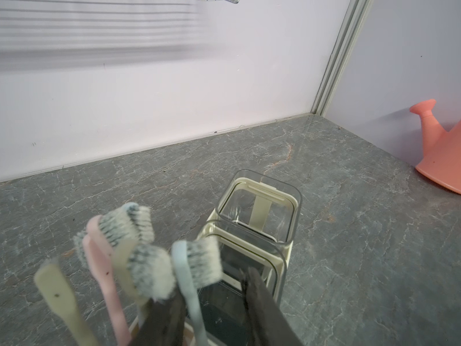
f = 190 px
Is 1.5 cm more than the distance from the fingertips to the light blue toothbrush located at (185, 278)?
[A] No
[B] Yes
A
